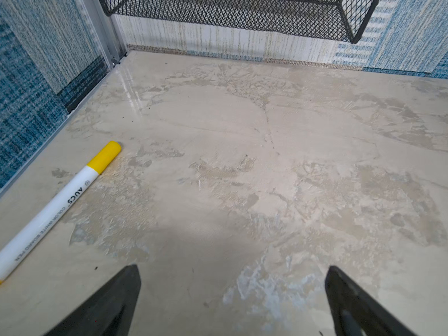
Q1. how far from the white whiteboard marker at [51, 208] are the gripper tips right now
(Unit: centimeters) Return JSON.
A1. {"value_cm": 17.4}

